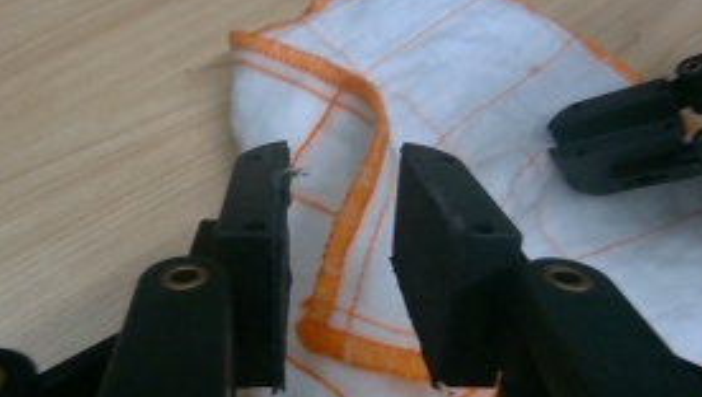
When the cloth at 466,47 and the surface at 97,141 are compared by camera distance, the farther is the cloth at 466,47.
Of the surface at 278,131 and the surface at 387,62, the one sitting further away is the surface at 387,62.
Checking the surface at 459,59 against the surface at 161,95, the one with less depth is the surface at 161,95.
The scene depth at the surface at 13,156 is 17.7 centimeters.
The Euclidean distance from the cloth at 466,47 to the surface at 459,59 measures 1.0 centimeters.
The distance between the lens and the surface at 34,164 is 17.8 centimeters.
